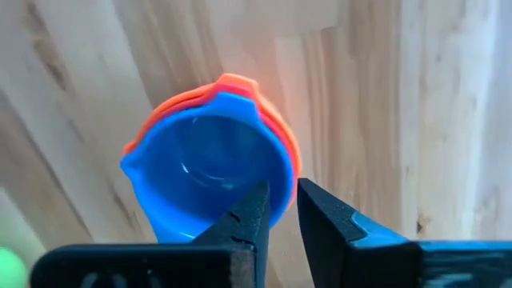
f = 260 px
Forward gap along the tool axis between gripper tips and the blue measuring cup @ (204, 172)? 0.051 m
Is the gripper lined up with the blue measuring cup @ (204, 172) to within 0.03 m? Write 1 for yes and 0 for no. 0
